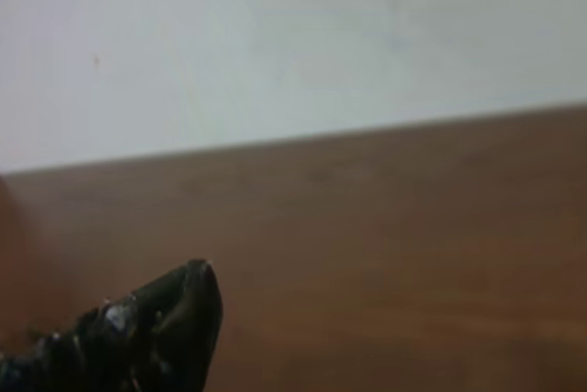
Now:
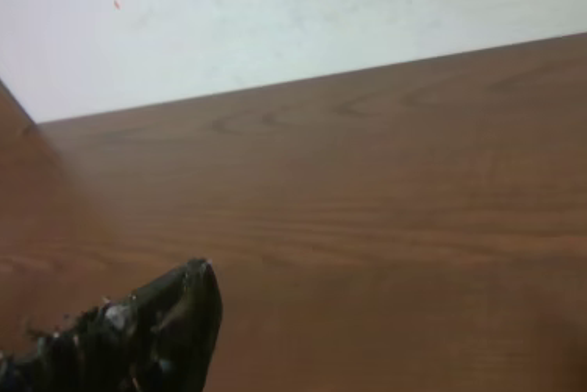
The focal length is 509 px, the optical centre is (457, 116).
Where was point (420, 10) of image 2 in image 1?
[396, 78]
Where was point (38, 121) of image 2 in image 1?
[1, 171]
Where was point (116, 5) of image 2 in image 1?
[94, 60]
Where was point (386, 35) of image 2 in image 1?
[362, 100]
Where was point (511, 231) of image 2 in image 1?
[476, 312]
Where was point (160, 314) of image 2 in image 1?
on the gripper
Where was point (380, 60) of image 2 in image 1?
[355, 124]
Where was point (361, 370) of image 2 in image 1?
out of view
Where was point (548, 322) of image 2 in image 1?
out of view
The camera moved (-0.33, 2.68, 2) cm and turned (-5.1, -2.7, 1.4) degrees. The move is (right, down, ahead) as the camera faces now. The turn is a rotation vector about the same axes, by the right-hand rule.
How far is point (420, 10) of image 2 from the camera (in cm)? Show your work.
Same point in image 1: (396, 78)
Lens distortion: small
With the camera's turn undone = (396, 78) rotated by (5.1, 2.7, -1.4) degrees = (418, 34)
Parallax in y = 34 - 10 = 24 px
Pixels from centre = 34 - 116 = -82 px
Depth = (focal length * move down - pixels from centre * move ahead) / parallax = (509 * 2.68 - (-82) * 2) / 24 = (1364.12 - (-164)) / 24 = 1528.12 / 24 = 63.7 cm
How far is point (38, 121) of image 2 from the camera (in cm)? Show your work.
Same point in image 1: (1, 171)
Lens distortion: too large to triangulate
Depth by eye ~ 92.3 cm
